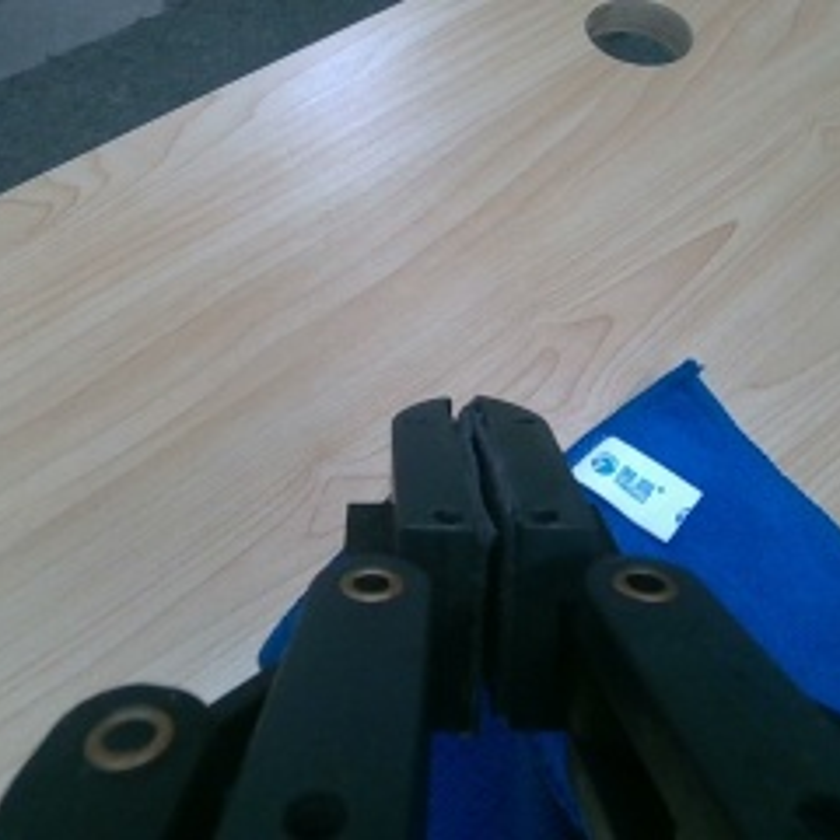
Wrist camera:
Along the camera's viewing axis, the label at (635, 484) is 0.230 metres out.
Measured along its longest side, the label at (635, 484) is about 0.034 metres.
